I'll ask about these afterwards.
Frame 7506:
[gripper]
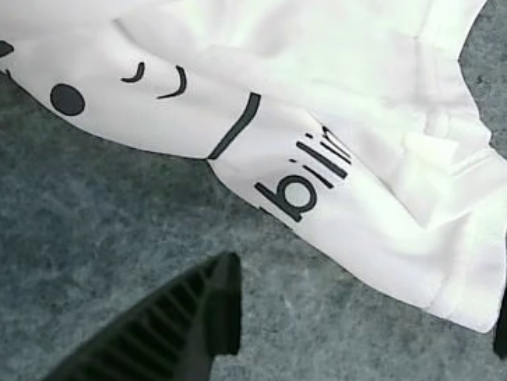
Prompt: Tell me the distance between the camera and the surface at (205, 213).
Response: around 20.4 centimetres

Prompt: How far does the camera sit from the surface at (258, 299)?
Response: around 19.9 centimetres

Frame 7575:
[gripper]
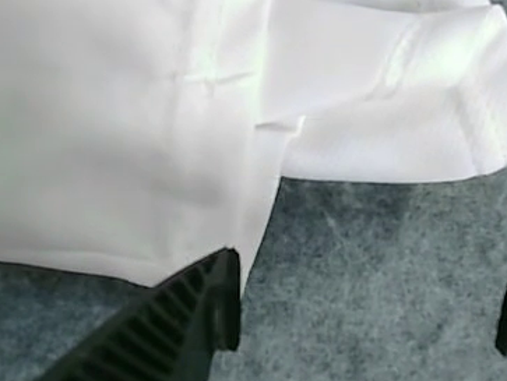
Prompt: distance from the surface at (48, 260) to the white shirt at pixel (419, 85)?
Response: around 9.9 centimetres

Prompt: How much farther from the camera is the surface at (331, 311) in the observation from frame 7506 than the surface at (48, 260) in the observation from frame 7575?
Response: 4.4 centimetres

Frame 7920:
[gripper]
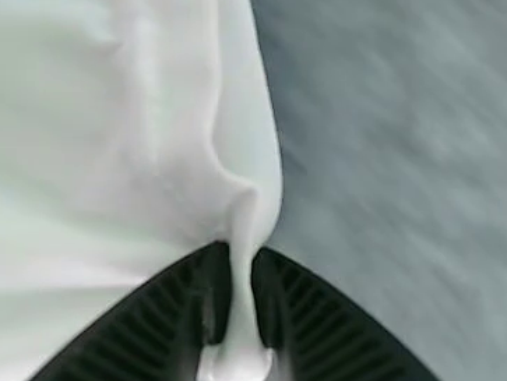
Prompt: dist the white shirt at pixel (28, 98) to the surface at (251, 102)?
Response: around 4.2 centimetres

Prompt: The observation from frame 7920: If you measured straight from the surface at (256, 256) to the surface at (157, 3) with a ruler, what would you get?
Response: around 5.1 centimetres

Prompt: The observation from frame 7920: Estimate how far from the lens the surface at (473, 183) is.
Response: around 13.2 centimetres

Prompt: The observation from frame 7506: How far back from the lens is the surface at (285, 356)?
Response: around 19.5 centimetres

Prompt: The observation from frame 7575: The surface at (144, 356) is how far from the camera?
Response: around 9.9 centimetres

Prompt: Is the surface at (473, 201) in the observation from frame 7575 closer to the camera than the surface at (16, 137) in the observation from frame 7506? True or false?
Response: true

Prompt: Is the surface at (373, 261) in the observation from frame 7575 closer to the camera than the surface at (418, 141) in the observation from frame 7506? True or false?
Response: true

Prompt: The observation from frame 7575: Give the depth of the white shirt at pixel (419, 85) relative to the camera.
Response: around 15.3 centimetres

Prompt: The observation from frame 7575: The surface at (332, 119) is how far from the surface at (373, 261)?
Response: around 3.7 centimetres

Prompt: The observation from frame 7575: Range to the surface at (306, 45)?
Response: around 15.9 centimetres

